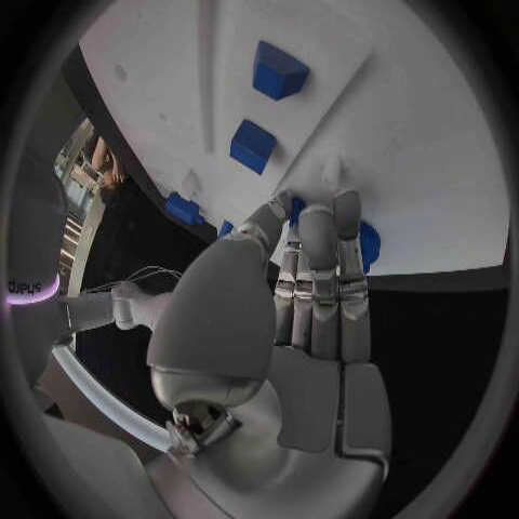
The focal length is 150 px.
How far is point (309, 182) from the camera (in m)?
0.10
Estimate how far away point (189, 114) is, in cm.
7.4
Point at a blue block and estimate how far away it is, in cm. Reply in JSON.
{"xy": [253, 146], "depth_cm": 6.8}
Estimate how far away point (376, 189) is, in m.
0.07
